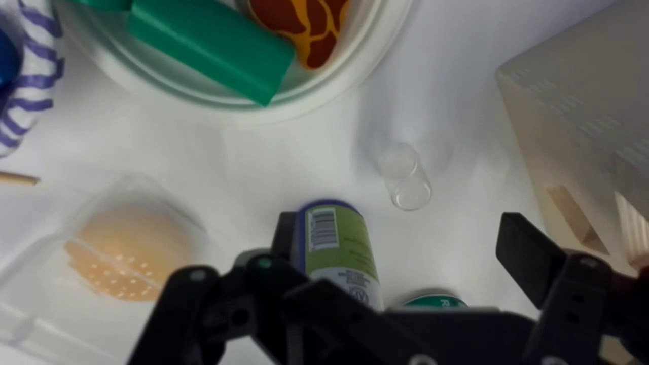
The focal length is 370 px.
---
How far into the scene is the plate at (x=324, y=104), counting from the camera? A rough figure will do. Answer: around 18 centimeters
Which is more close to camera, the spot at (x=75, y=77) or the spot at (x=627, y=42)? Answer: the spot at (x=627, y=42)
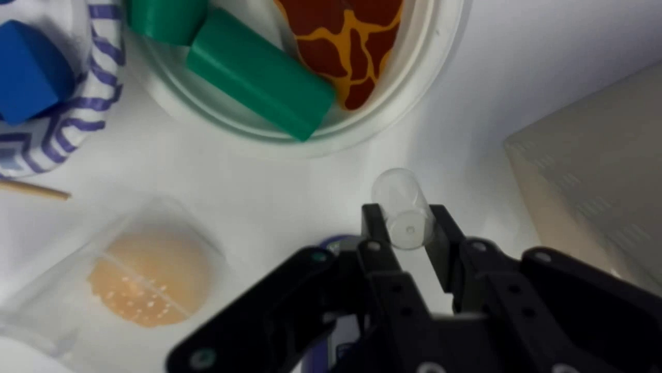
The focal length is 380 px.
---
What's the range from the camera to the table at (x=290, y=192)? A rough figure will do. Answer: around 22 centimeters
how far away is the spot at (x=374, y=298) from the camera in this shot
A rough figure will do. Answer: around 9 centimeters
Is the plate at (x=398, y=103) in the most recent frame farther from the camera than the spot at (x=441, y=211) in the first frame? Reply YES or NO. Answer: NO
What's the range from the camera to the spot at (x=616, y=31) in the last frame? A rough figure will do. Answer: around 18 centimeters
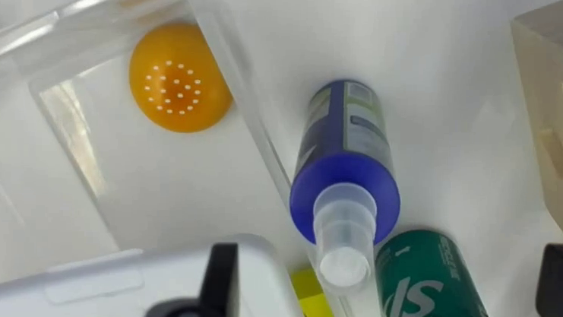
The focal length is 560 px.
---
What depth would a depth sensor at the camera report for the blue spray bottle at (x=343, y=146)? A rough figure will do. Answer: around 26 centimeters
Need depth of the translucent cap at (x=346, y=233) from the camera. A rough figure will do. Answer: around 21 centimeters
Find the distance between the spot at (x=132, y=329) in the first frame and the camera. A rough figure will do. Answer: around 28 centimeters
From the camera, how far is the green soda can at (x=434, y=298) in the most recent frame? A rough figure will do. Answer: around 32 centimeters
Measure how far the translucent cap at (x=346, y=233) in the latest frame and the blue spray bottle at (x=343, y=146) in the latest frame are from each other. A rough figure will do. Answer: around 5 centimeters
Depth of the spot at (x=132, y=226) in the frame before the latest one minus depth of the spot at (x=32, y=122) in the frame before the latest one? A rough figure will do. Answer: around 4 centimeters
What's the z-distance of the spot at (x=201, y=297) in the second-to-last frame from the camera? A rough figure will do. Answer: around 23 centimeters
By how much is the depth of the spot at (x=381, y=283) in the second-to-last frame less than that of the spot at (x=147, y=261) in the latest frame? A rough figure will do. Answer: 19 centimeters
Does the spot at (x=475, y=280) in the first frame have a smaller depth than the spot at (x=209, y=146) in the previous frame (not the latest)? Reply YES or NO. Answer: NO
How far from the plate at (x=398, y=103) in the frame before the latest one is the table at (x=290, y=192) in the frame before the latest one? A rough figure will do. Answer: around 8 centimeters
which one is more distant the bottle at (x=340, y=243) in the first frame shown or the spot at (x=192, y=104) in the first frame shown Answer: the bottle at (x=340, y=243) in the first frame shown
